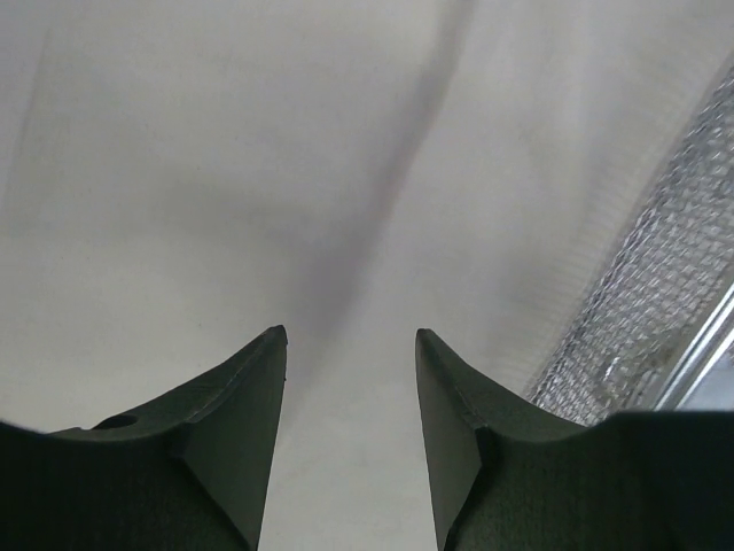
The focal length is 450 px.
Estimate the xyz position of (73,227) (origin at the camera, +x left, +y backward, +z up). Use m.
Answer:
(0.115, -0.173, 0.021)

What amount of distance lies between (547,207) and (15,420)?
0.835 ft

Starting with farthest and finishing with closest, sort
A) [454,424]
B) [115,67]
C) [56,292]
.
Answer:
[56,292], [115,67], [454,424]

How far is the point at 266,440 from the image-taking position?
119 millimetres

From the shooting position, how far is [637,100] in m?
0.188

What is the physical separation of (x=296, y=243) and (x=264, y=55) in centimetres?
7.2

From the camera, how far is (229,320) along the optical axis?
0.642 ft

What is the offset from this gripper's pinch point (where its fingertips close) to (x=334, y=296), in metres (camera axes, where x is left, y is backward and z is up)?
(0.009, -0.050, 0.012)

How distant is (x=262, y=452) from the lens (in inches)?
4.51

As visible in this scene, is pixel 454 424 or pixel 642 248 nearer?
pixel 454 424

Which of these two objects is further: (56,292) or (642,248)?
(642,248)

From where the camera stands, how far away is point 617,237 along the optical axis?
0.686ft

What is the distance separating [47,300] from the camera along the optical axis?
181mm

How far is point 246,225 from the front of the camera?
182 mm

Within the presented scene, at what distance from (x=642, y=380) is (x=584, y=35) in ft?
0.448

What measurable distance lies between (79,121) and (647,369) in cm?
23.0

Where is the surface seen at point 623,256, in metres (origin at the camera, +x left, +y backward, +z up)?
(-0.119, -0.211, 0.012)

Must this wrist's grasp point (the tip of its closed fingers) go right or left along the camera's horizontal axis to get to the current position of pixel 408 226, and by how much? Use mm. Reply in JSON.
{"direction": "right", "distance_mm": 23}

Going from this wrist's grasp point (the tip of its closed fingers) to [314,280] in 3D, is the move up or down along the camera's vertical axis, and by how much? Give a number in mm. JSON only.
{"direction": "up", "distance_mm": 19}

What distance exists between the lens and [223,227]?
0.595 ft

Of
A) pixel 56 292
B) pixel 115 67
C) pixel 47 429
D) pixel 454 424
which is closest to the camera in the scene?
pixel 454 424

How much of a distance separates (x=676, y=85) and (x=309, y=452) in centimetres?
23.6

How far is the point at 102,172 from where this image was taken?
16.8 centimetres

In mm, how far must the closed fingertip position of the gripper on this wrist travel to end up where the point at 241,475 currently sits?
61

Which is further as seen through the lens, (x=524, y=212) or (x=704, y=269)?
(x=524, y=212)

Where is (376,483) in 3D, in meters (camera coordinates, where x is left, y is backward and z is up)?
(-0.003, -0.240, -0.109)

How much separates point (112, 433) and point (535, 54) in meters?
0.187
